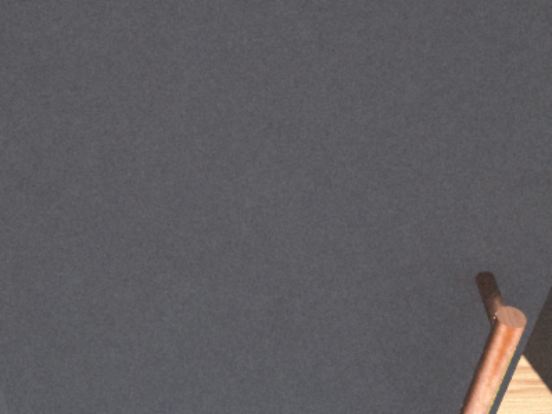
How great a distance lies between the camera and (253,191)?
273 mm

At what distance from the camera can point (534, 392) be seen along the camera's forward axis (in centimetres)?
70.6

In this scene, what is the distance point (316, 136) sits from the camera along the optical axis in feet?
0.843

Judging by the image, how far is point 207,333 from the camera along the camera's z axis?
0.326m

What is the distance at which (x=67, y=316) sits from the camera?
316 millimetres

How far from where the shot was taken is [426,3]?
8.88 inches
